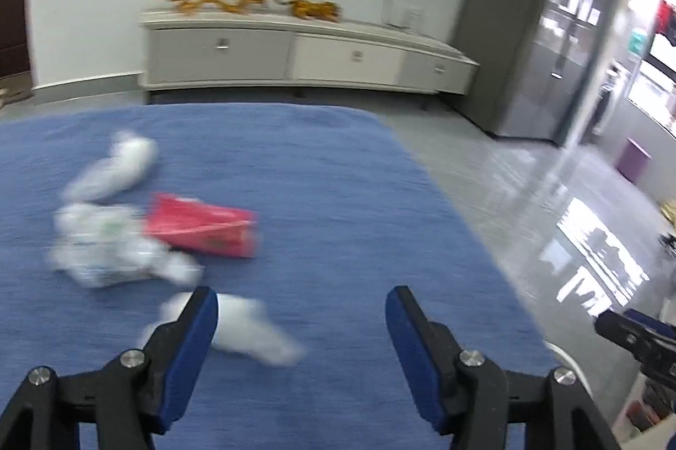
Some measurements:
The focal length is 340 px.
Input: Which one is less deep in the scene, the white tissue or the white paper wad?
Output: the white tissue
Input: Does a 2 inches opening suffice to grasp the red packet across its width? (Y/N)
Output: Y
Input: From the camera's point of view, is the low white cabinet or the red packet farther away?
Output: the low white cabinet
